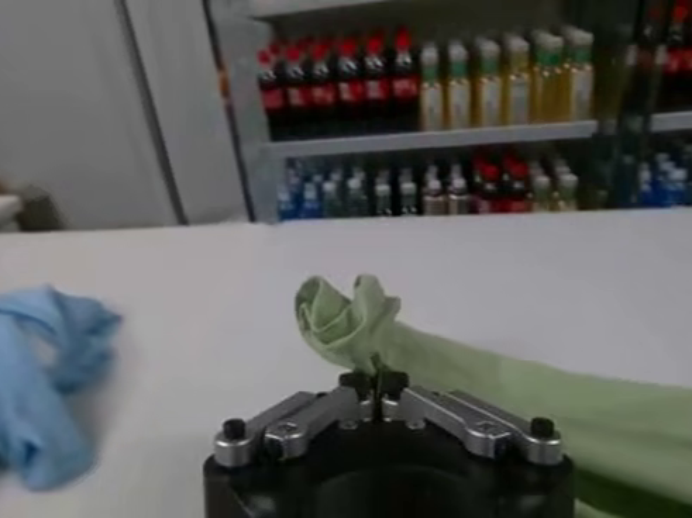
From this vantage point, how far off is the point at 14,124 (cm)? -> Close to 206.8 centimeters.
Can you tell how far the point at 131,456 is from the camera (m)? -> Maybe 0.322 meters.
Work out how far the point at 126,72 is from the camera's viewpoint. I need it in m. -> Its depth is about 1.899 meters.
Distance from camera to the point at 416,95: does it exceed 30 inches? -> yes
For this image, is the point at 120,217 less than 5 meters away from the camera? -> yes
